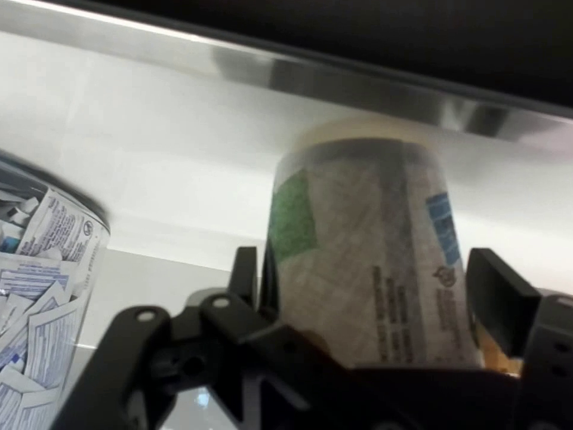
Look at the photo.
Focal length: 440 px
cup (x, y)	(359, 239)
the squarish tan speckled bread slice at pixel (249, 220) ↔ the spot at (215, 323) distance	Not in frame.
